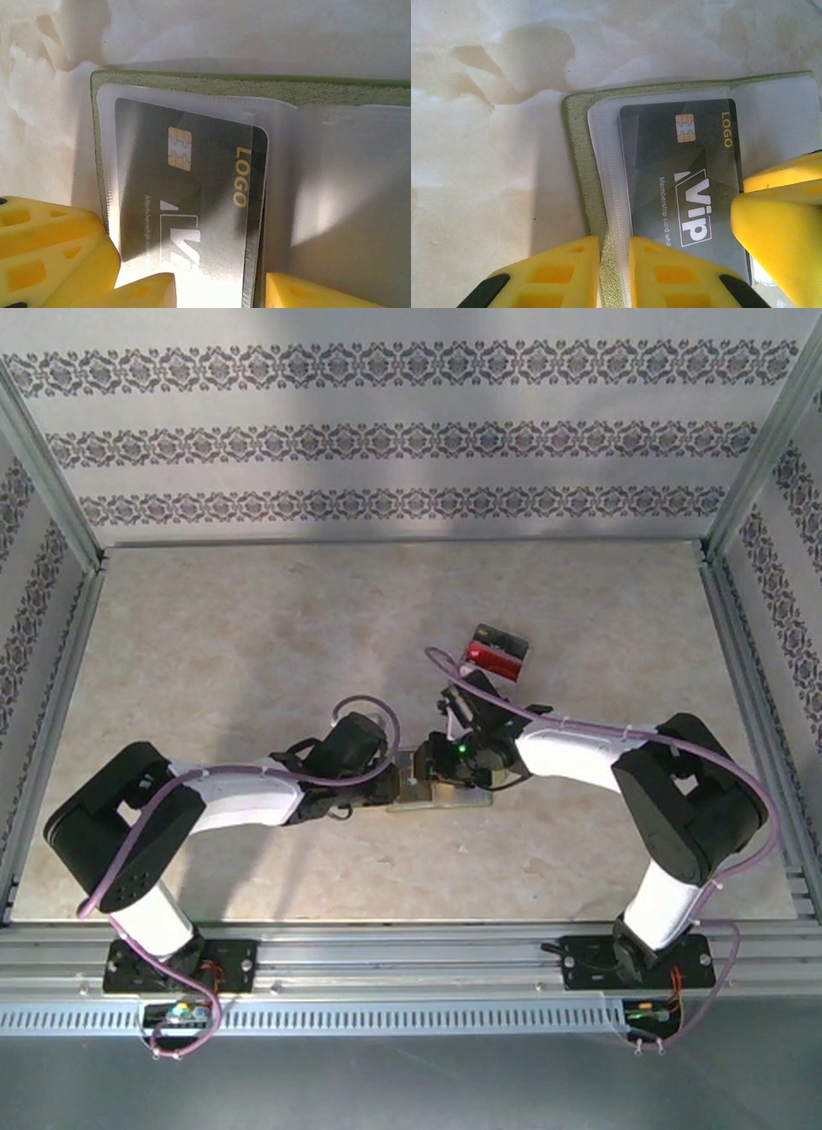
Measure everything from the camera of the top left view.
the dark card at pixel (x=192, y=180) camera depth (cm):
10
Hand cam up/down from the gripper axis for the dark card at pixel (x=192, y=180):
up
